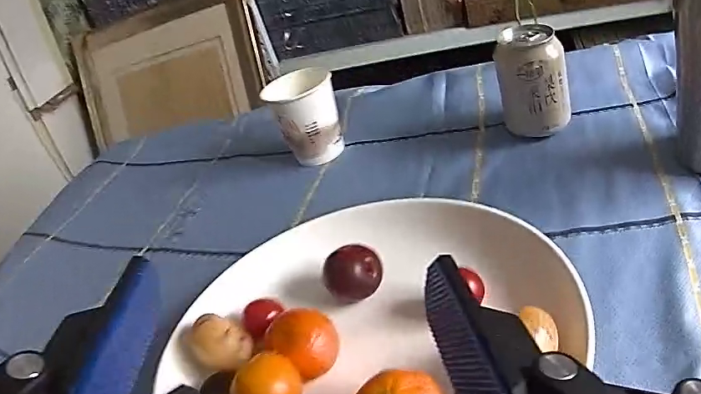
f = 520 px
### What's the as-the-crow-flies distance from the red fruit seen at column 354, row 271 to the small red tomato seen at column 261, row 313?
~66 mm

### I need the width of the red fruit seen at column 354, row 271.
~39 mm

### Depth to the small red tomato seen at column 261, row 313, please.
~318 mm

